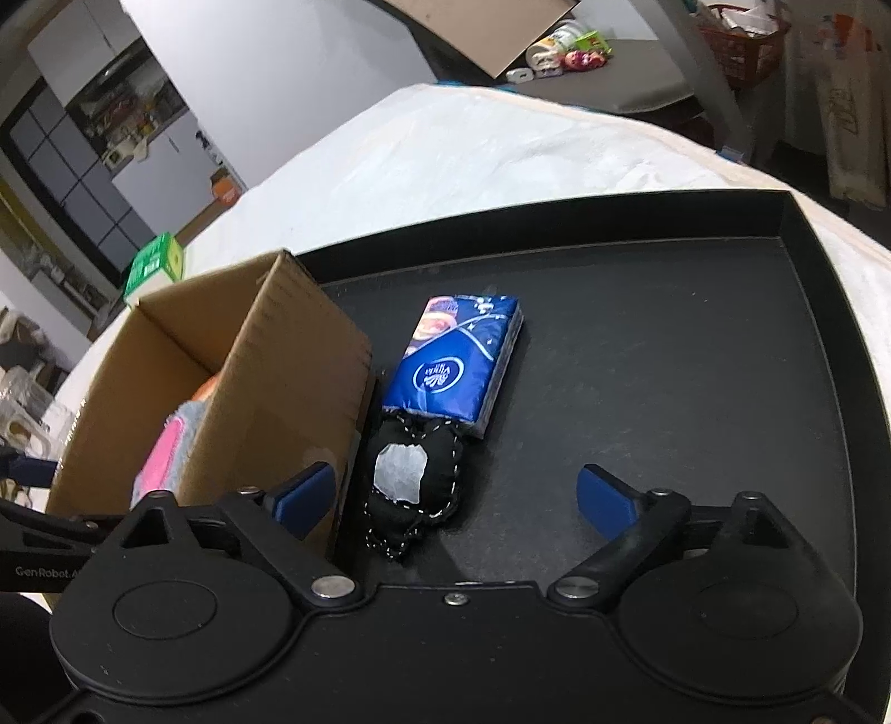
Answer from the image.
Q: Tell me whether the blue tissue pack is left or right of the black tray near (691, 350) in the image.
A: Left.
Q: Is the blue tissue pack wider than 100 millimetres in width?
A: Nope.
